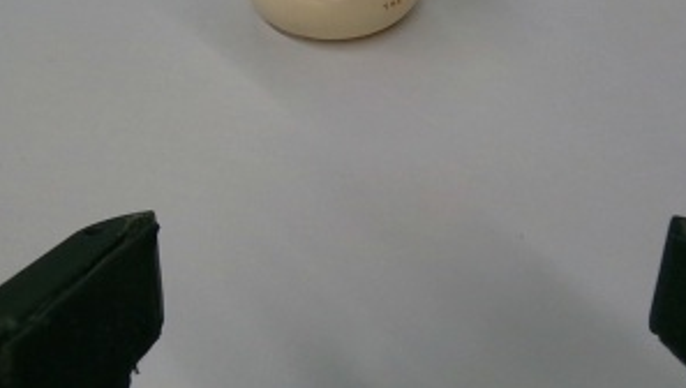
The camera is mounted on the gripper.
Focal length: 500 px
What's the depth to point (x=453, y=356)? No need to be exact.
approximately 169 mm
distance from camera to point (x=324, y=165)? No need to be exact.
approximately 225 mm
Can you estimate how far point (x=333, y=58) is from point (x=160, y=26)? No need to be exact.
approximately 108 mm
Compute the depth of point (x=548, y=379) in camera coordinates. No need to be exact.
approximately 163 mm
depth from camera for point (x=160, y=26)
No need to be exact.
approximately 295 mm
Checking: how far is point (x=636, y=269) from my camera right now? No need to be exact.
approximately 186 mm
